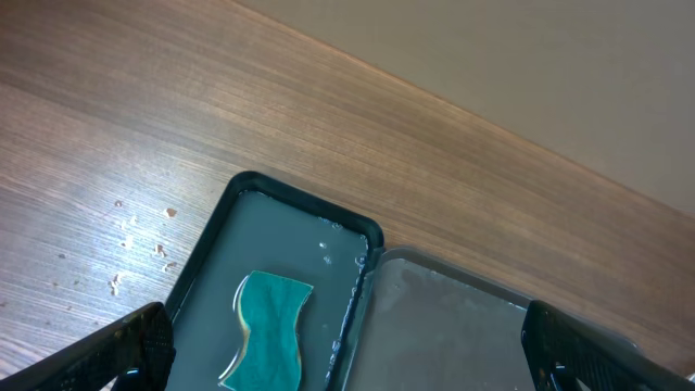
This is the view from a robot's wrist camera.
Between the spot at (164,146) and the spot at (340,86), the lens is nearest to the spot at (164,146).
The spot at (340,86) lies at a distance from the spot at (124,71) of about 288 mm.
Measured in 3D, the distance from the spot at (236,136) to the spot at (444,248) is 309 mm.
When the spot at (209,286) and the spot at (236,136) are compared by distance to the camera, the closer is the spot at (209,286).
